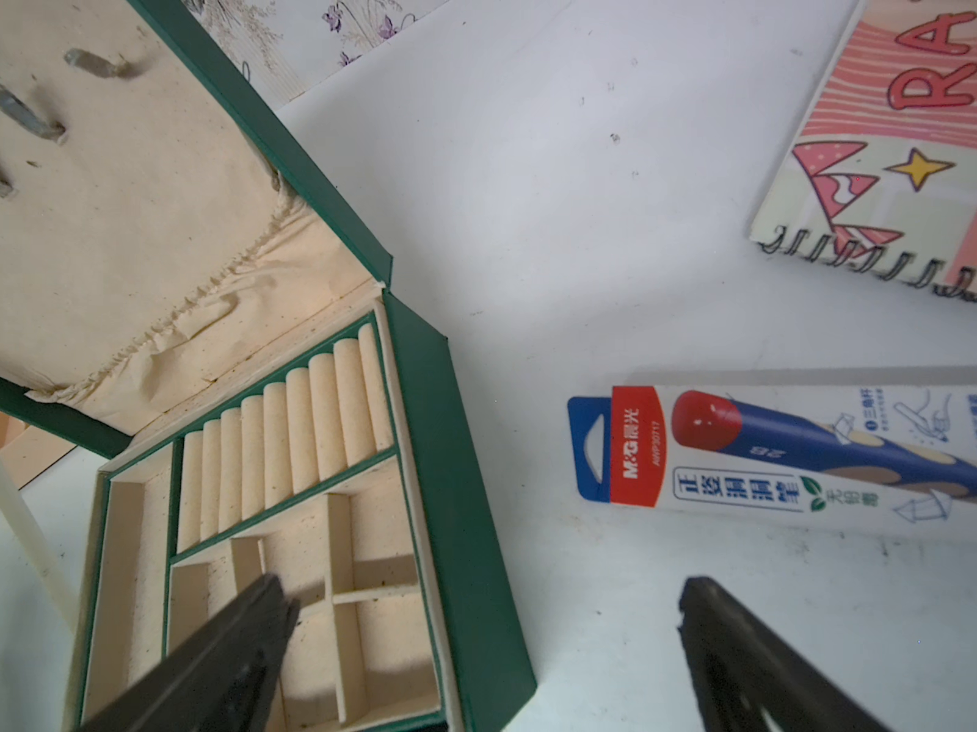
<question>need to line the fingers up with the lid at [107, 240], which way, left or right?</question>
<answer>Left</answer>
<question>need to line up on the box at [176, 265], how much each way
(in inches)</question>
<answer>Left by 6.0 inches, up by 1.4 inches</answer>
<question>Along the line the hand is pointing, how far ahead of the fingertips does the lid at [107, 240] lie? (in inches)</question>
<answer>Approx. 5.3 inches</answer>
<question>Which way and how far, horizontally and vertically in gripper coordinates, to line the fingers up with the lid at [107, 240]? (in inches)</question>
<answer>Left by 7.0 inches, up by 2.0 inches</answer>
